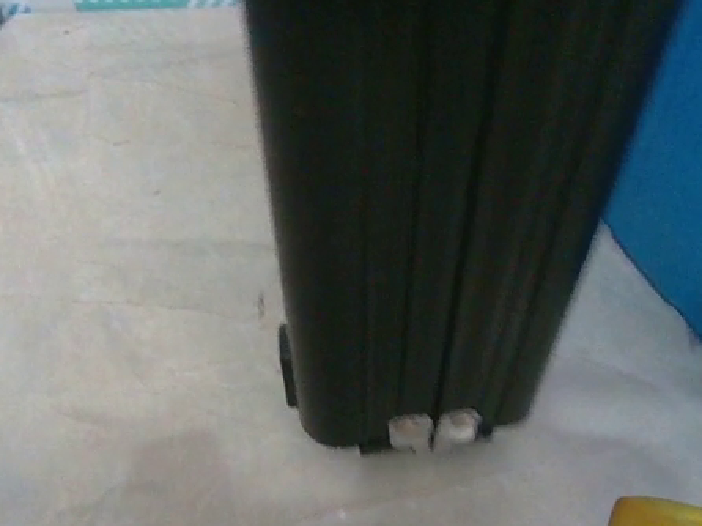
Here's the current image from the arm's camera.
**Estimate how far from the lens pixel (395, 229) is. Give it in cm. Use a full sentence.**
The camera sees pixel (395, 229) at a depth of 11.1 cm.

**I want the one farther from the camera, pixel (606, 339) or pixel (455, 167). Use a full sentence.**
Between pixel (606, 339) and pixel (455, 167), the more distant from the lens is pixel (606, 339).

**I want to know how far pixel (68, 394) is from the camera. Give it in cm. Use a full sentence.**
The depth of pixel (68, 394) is 20.0 cm.

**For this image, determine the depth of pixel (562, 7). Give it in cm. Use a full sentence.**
Seen from the camera, pixel (562, 7) lies at a depth of 8.6 cm.

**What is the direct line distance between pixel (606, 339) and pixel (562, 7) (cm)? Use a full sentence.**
The estimated distance from pixel (562, 7) to pixel (606, 339) is 15.4 cm.

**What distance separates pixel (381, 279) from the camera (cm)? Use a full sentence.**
The depth at pixel (381, 279) is 12.0 cm.

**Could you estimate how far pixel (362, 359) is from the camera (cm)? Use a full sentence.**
The distance from the camera to pixel (362, 359) is 13.8 cm.

